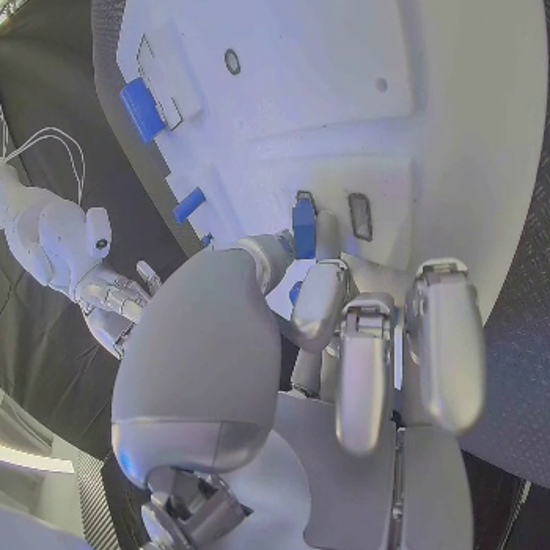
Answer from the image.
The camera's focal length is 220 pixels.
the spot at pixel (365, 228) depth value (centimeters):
10.6
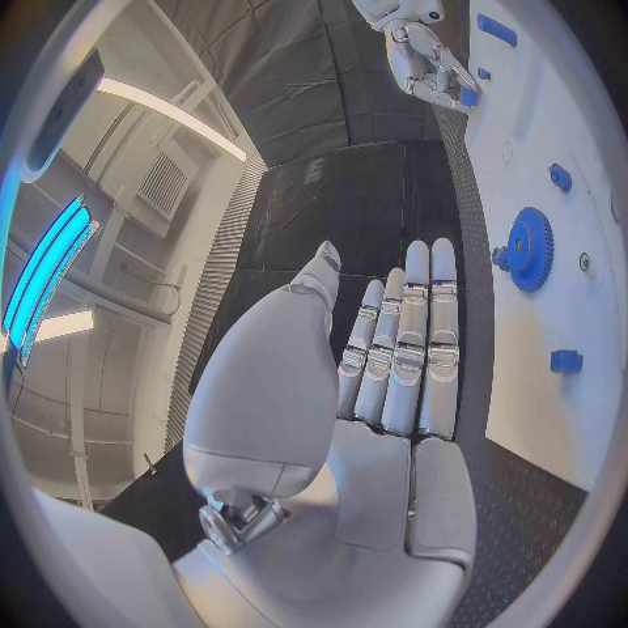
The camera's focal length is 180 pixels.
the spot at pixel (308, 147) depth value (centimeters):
103.9
